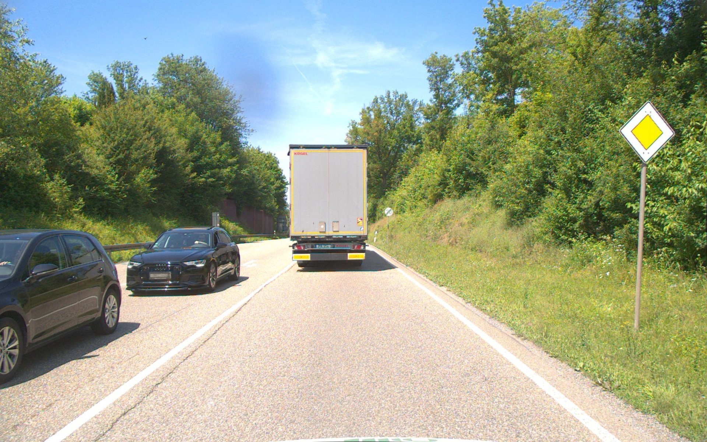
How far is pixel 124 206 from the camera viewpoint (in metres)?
40.3

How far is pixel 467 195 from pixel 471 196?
100 inches

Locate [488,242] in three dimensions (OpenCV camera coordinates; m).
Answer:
(4.87, 0.90, 22.43)

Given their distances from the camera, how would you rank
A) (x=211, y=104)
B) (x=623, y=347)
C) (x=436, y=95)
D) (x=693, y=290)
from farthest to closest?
(x=211, y=104) > (x=436, y=95) > (x=693, y=290) > (x=623, y=347)

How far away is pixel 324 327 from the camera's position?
28.0 ft

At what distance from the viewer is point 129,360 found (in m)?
6.60

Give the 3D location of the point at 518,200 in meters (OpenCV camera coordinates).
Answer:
(5.94, -0.58, 22.23)

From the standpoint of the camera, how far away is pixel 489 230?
23139 mm

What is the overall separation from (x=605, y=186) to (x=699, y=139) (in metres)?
4.63

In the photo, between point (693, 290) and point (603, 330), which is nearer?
point (603, 330)

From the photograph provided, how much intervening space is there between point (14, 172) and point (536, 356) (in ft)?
88.8

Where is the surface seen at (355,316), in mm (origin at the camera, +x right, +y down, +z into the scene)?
(-62, 1524, 9636)

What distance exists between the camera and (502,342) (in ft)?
24.2

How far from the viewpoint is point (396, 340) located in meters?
7.51

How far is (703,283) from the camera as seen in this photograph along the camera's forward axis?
10748 mm

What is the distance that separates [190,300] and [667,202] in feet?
33.7

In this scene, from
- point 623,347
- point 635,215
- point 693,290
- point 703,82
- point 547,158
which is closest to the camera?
point 623,347

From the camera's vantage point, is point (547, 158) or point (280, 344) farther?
point (547, 158)

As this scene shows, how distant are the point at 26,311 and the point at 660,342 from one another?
711 cm

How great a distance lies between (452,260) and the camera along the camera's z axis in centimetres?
2218

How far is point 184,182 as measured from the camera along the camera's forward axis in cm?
5092

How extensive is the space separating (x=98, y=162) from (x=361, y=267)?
20773 mm

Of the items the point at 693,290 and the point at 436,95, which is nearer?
the point at 693,290
